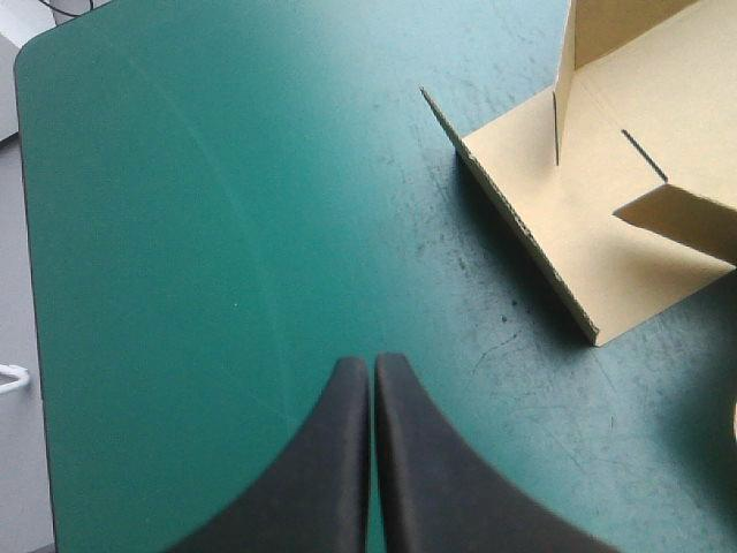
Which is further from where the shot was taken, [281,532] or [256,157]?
[256,157]

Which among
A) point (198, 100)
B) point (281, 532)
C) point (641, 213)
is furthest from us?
point (198, 100)

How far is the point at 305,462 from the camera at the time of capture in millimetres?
78

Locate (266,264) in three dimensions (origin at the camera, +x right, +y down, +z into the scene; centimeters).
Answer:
(-7.5, 1.3, 44.1)

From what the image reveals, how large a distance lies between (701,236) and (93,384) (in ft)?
1.44

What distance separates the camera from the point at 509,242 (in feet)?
1.32

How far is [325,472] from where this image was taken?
0.07 m

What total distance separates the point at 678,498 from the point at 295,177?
336 millimetres

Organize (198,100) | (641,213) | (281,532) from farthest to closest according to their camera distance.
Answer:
1. (198,100)
2. (641,213)
3. (281,532)

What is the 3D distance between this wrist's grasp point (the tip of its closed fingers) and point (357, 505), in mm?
48

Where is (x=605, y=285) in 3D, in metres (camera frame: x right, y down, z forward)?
(0.159, 0.024, 0.377)

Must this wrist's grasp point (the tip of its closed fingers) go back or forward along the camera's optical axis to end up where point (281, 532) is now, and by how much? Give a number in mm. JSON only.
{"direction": "back", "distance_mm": 59}

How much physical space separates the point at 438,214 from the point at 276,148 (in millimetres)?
149

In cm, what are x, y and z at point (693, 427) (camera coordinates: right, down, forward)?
(19.5, 10.7, 34.1)

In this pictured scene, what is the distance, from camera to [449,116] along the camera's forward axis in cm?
44.4

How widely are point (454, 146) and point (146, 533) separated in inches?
13.91

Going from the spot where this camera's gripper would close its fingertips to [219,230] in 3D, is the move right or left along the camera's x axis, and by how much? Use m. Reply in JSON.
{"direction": "left", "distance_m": 0.118}

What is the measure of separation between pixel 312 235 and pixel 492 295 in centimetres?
14.3

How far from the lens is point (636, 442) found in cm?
34.5

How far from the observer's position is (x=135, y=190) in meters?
0.49

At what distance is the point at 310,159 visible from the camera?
46.2 cm

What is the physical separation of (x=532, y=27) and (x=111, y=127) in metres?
0.38

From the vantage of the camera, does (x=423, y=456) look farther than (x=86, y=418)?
No

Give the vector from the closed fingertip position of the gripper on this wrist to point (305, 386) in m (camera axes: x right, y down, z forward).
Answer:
(-0.043, 0.067, 0.284)

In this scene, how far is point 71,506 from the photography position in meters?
0.42

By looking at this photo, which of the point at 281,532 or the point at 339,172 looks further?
the point at 339,172

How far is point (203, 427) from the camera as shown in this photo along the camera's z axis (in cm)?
41.2
